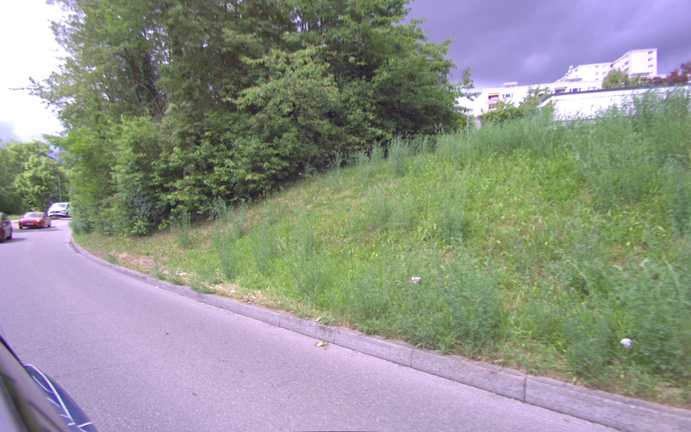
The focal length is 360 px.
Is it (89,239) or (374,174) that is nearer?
(374,174)

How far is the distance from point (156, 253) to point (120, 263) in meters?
1.42

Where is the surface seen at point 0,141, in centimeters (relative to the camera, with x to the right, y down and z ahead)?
(-4547, -953, 4801)

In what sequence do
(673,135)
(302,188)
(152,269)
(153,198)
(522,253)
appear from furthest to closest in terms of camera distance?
(153,198)
(302,188)
(152,269)
(673,135)
(522,253)

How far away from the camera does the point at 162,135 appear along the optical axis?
1074cm

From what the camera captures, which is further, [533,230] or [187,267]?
[187,267]

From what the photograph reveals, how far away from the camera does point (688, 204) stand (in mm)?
3962

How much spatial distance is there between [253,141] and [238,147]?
0.58 meters

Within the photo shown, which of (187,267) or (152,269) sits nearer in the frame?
(187,267)

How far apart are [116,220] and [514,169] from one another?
13.9 m

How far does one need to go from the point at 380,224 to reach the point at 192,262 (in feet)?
15.8

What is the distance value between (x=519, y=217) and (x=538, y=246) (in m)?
0.75

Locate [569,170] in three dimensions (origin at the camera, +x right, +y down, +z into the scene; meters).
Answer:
(3.64, -0.69, 5.70)

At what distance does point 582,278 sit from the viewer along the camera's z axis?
12.2ft

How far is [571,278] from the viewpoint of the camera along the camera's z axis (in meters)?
3.94

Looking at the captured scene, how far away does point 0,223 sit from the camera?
68.7 feet

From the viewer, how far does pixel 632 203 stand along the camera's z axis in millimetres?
4553

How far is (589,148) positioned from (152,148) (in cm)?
1225

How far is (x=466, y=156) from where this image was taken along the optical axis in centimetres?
781

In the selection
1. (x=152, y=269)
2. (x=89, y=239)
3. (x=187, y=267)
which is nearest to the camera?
(x=187, y=267)

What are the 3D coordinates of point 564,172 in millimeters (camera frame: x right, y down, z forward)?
(3566, -646, 5696)

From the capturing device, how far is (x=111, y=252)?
12.4 meters

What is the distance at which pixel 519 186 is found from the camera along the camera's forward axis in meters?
5.84
